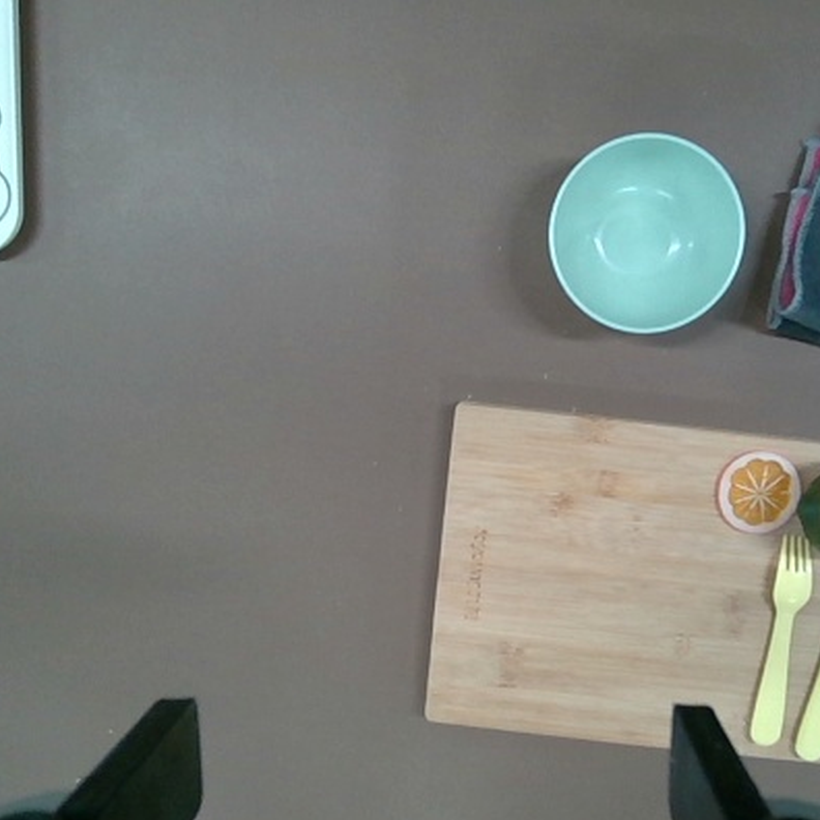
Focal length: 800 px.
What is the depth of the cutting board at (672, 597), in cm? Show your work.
Real size: about 23.7 cm
Endpoints: (656, 745), (692, 428)
Apparent size = sqrt((692 - 656)^2 + (745 - 428)^2) = 319 px
Depth = focal length * real size / apparent size = 800 * 23.7 / 319 = 59.4 cm
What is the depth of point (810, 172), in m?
0.521
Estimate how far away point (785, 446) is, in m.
0.548
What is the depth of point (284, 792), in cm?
61.9
